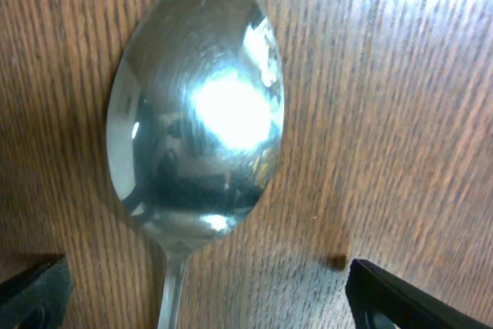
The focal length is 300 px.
Vertical offset of the spoon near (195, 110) w.r.t. gripper axis, gripper frame.
up by 5.2 cm
